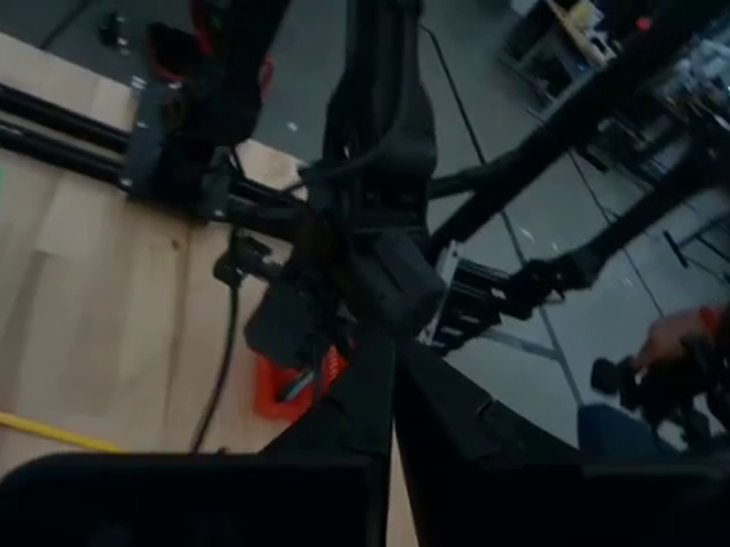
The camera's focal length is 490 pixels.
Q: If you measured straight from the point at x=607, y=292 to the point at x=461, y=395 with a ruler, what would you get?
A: 395 cm
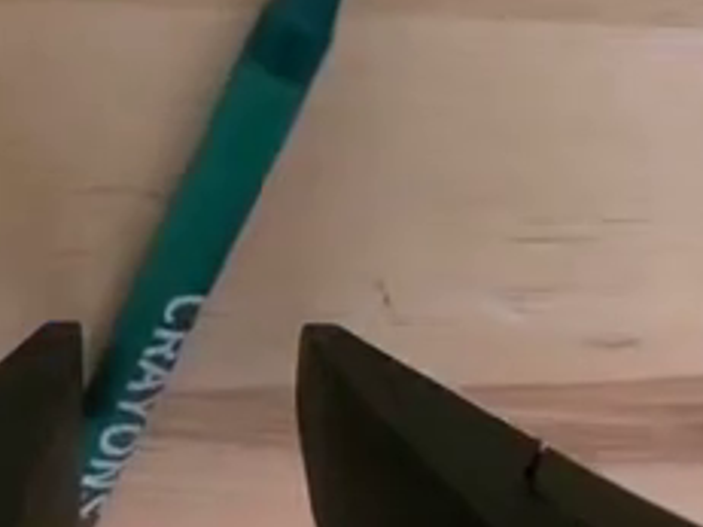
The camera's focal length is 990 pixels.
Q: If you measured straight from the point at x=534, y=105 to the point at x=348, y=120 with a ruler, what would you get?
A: 2 cm
